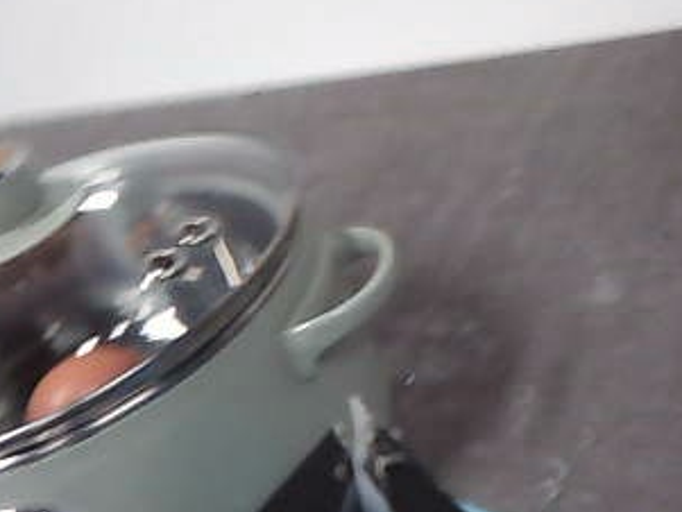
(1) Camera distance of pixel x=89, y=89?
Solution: 41.8 inches, roughly.
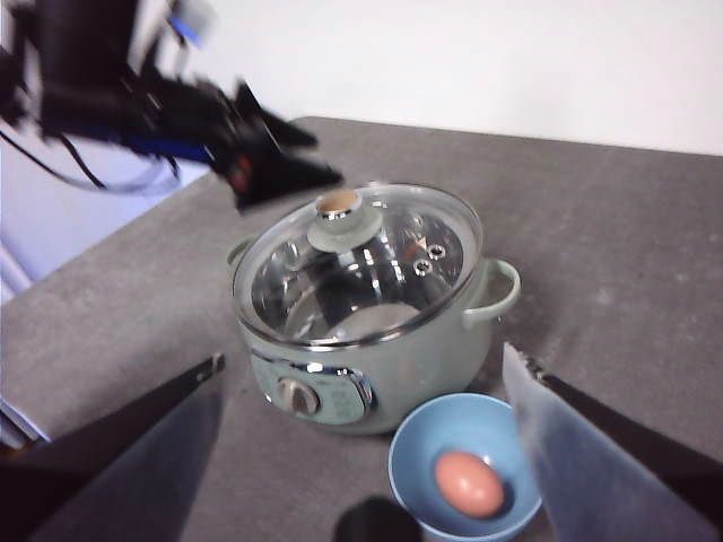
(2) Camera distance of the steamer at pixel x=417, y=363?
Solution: 16.1 inches, roughly.
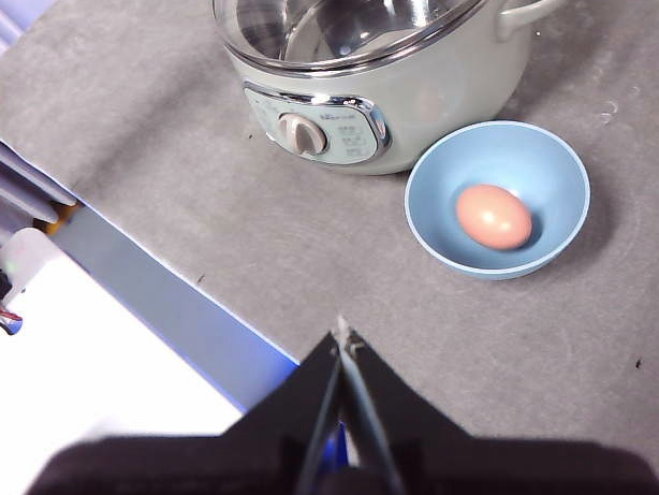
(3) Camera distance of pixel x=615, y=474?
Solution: 2.1 inches, roughly.
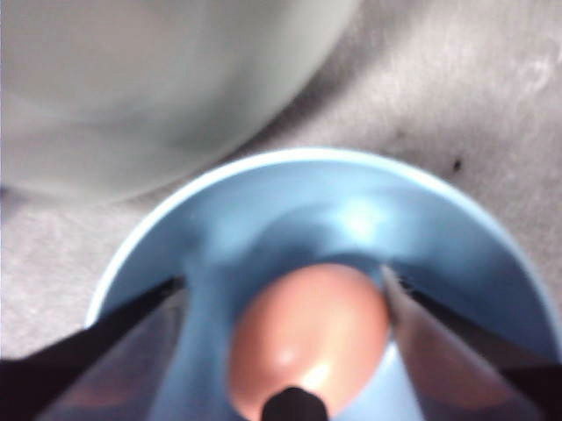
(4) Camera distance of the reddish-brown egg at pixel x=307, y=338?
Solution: 4.4 inches, roughly.
